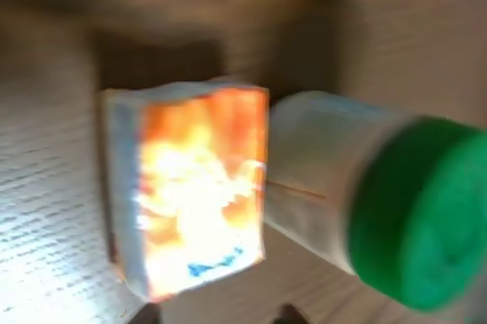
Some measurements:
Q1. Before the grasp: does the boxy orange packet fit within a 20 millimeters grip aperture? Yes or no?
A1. no

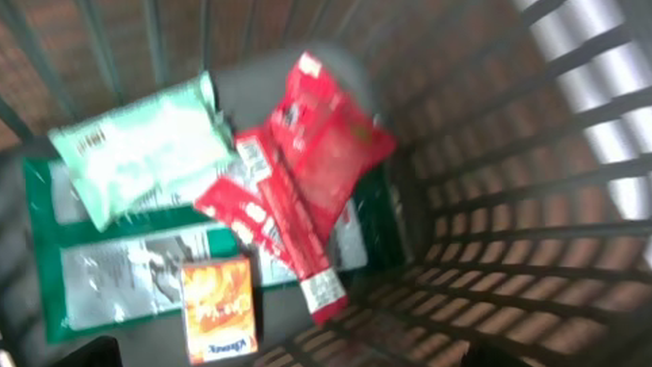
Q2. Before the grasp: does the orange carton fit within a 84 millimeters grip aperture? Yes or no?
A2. yes

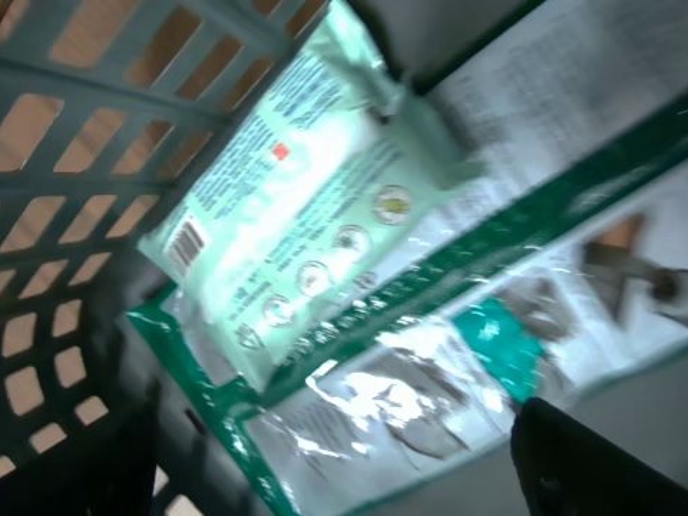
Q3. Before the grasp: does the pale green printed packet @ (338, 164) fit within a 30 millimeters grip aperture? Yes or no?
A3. no

